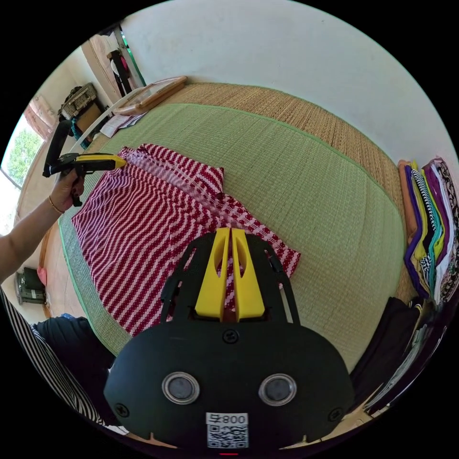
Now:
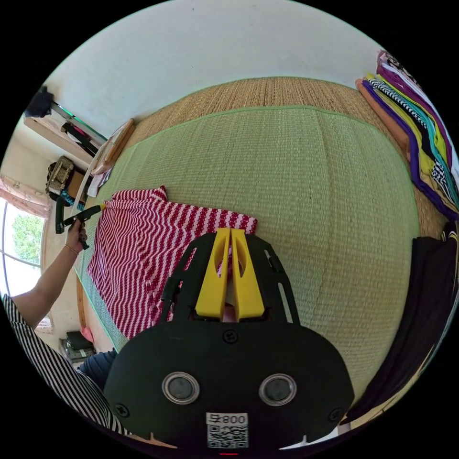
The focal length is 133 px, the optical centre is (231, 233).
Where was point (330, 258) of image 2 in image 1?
[344, 292]
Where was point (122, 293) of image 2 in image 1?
[124, 266]
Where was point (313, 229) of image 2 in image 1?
[341, 269]
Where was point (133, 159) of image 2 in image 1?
[178, 118]
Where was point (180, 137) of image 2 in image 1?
[246, 126]
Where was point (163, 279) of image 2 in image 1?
hidden
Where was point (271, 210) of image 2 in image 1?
[320, 244]
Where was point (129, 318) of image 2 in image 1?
[126, 298]
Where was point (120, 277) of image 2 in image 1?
[127, 246]
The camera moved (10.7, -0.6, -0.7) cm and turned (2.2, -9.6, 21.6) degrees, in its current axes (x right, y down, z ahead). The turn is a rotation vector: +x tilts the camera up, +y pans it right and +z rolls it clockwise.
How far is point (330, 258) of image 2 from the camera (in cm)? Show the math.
Same point in image 1: (344, 292)
Lens distortion: too large to triangulate
Depth by eye ≈ 11.8 cm
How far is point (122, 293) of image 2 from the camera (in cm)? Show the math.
Same point in image 1: (124, 266)
Lens distortion: too large to triangulate
Depth by eye ≈ 19.9 cm
